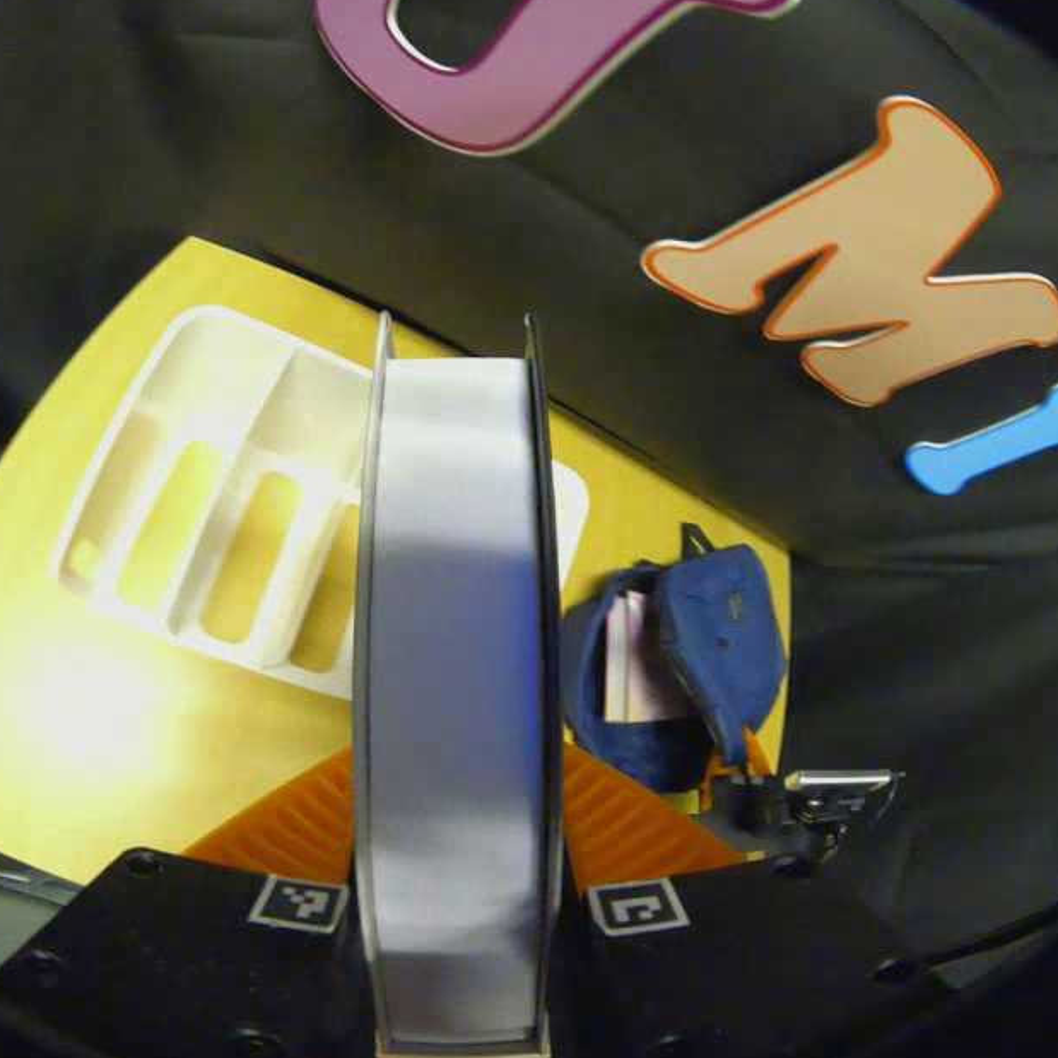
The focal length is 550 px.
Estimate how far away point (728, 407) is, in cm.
54.4
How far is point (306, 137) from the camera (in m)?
0.324
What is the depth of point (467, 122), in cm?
25.7
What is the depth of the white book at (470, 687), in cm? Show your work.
Actual size ~ 4.0 cm
Opposite edges: (356, 687), (558, 687)
Size in the image = 558 - 356 = 202 px
Distance = focal length * actual size / size in the image = 550 * 4.0 / 202 = 10.9 cm
